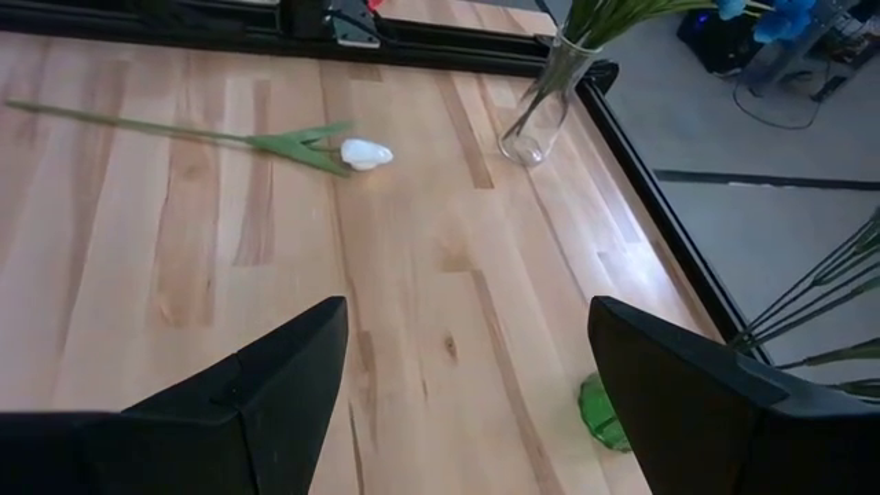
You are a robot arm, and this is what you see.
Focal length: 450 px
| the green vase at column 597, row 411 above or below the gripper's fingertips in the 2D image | Below. |
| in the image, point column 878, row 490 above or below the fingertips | Below. |
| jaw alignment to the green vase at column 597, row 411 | 11.0 centimetres to the right, 18.2 centimetres down. |
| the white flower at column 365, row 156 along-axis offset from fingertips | 33.1 centimetres. |
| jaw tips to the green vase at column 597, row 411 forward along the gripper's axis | 17.4 centimetres. |
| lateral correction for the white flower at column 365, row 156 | 8.0 centimetres to the left. |
